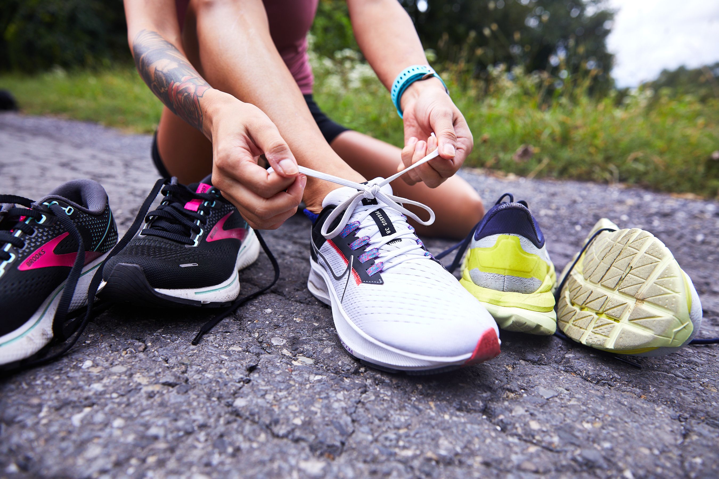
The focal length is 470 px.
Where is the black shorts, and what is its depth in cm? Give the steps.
Location: (313, 109)
Edges: (152, 158), (348, 128)
Apparent size = sqrt((348 - 152)^2 + (158 - 128)^2) = 198 px
Real size: about 27.0 cm
Depth = focal length * real size / apparent size = 470 * 27.0 / 198 = 64.1 cm
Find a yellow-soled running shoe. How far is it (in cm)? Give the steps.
Location: (628, 295)
Edges: (567, 266), (698, 328)
Apparent size = sqrt((698 - 567)^2 + (328 - 266)^2) = 145 px
Real size: about 10.8 cm
Depth = focal length * real size / apparent size = 470 * 10.8 / 145 = 35.0 cm
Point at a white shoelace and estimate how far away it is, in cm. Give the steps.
Location: (382, 202)
Edges: (270, 167), (423, 245)
Apparent size = sqrt((423 - 270)^2 + (245 - 167)^2) = 172 px
Real size: about 14.1 cm
Depth = focal length * real size / apparent size = 470 * 14.1 / 172 = 38.5 cm
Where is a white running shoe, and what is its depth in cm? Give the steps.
Location: (391, 285)
Edges: (300, 169), (458, 367)
Apparent size = sqrt((458 - 300)^2 + (367 - 169)^2) = 253 px
Real size: about 19.2 cm
Depth = focal length * real size / apparent size = 470 * 19.2 / 253 = 35.7 cm
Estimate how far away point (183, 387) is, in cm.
30.6
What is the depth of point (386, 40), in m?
0.536
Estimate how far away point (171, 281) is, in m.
0.362
